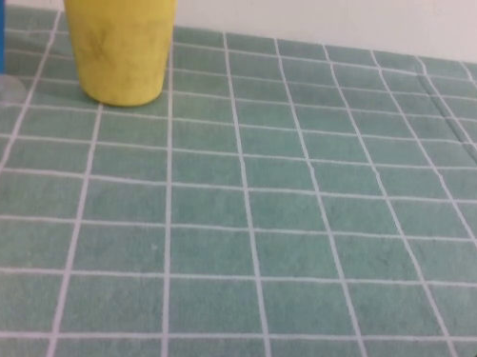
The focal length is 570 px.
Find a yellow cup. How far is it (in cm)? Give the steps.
Pixel: (120, 37)
Edges: (74, 53), (168, 53)
Size in the image = 168 - 74 = 94 px
Physical size: about 6.4 cm
Distance from the camera = focal length * physical size / size in the image = 570 * 6.4 / 94 = 38.8 cm
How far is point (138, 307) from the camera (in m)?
0.288
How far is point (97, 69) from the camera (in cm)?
40.1
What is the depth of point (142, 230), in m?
0.330
